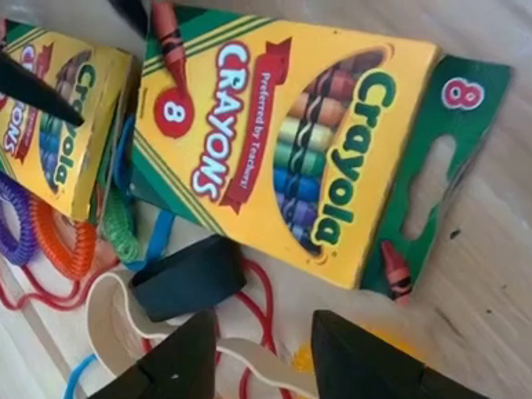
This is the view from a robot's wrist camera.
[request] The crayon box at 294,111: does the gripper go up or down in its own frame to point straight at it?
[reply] Move the gripper up.
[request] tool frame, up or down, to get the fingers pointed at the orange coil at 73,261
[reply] The gripper should go down.
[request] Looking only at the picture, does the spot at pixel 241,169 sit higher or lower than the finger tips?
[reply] The spot at pixel 241,169 is higher in the picture.
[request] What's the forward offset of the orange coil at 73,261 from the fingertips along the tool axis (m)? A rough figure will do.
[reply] That'd be 0.11 m.
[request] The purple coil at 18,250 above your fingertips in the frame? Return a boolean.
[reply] True.
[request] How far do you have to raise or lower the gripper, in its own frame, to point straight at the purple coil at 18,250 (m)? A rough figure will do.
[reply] Shift 0.03 m down.
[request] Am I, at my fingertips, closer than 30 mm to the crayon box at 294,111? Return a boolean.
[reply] false
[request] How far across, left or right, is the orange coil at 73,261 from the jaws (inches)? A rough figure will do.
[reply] 3 in to the left, more or less.
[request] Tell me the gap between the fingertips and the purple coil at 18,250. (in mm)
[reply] About 194 mm.
